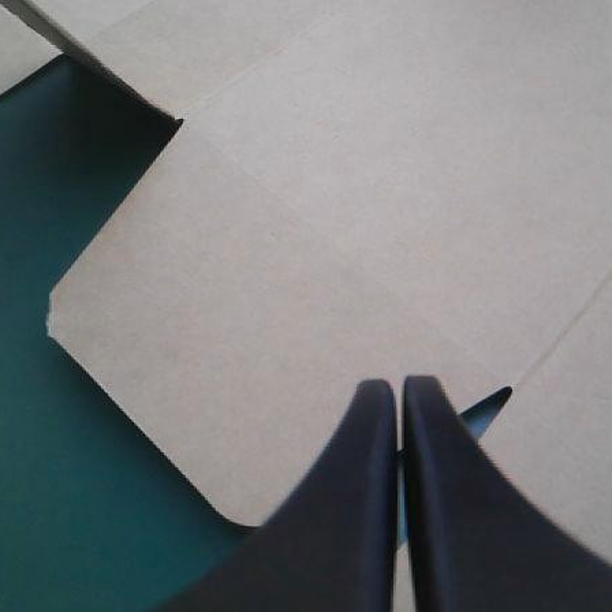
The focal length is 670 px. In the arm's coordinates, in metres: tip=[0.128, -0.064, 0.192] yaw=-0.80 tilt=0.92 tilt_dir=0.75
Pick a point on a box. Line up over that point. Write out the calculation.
Box: at (507, 160)
Going straight down, the gripper lands at: (394, 547)
Offset right in the image: about 0.062 m
Offset up in the image: about 0.178 m
Image right, in the arm's axes = (cos(yaw), sin(yaw)) = (cos(-0.80), sin(-0.80)) = (0.697, -0.717)
Image up, in the arm's axes = (-sin(yaw), cos(yaw)) = (0.717, 0.697)
Move = offset right * image right + offset up * image up = 0.062 * (0.697, -0.717) + 0.178 * (0.717, 0.697) = (0.171, 0.080) m
Goal = tip + move = (0.128, -0.064) + (0.171, 0.080) = (0.299, 0.016) m
Length of the move = sqrt(0.171^2 + 0.080^2) = 0.189 m
Already lined up (within 0.02 m)? 0.189 >= 0.02, so no
